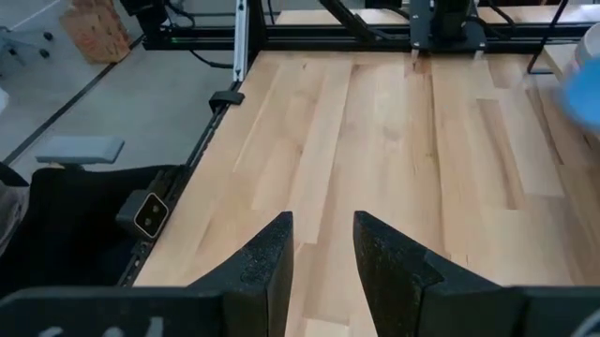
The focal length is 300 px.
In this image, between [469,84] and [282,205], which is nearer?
[282,205]

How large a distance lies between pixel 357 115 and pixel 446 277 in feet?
1.399

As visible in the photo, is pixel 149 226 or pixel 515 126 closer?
pixel 149 226

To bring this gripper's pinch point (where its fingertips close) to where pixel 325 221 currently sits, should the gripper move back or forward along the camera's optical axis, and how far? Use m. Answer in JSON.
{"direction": "forward", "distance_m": 0.251}

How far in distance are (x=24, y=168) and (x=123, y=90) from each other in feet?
2.457

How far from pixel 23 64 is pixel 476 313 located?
3.495 meters

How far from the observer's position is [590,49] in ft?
1.239

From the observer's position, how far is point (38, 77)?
235.5cm

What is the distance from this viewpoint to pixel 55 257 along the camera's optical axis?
16.44 inches

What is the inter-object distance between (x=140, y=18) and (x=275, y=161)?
0.473 m

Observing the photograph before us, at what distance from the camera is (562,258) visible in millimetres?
303

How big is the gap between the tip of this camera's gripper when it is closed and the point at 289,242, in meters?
0.027

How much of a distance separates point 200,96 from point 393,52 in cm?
161.5

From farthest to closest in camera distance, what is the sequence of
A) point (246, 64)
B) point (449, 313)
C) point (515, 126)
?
point (246, 64)
point (515, 126)
point (449, 313)

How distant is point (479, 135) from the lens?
0.418 metres

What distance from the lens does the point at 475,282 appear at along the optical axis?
60 millimetres

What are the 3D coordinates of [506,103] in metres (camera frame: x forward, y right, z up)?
(0.450, 0.313, 0.101)

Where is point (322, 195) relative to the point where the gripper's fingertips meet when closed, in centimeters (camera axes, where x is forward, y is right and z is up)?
(27.5, 2.1, -1.2)

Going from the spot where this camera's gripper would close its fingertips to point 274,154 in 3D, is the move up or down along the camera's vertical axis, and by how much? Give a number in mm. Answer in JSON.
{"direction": "up", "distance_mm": 41}

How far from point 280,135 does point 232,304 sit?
0.429 m

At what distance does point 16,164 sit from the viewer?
5.746ft

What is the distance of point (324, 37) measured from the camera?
1.968 ft

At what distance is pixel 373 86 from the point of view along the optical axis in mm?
510

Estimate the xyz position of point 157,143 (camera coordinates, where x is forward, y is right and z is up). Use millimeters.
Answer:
(1715, -794, 153)

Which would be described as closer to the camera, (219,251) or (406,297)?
(406,297)

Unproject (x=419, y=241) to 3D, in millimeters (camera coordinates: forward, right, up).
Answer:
(332, 134, -77)

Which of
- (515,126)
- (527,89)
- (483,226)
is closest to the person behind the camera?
(483,226)
